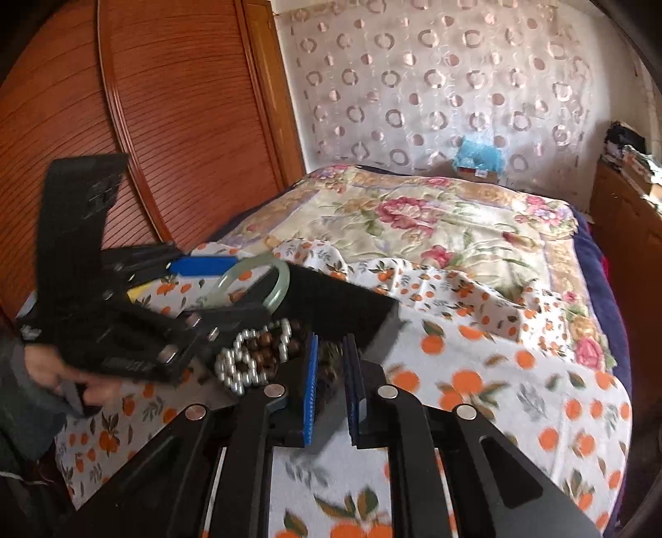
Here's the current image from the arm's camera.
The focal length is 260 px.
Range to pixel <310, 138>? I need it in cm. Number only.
200.8
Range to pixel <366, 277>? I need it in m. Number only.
0.658
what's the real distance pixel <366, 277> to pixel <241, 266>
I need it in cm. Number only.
48.3
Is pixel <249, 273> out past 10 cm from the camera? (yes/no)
yes
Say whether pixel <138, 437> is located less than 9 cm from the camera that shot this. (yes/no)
no
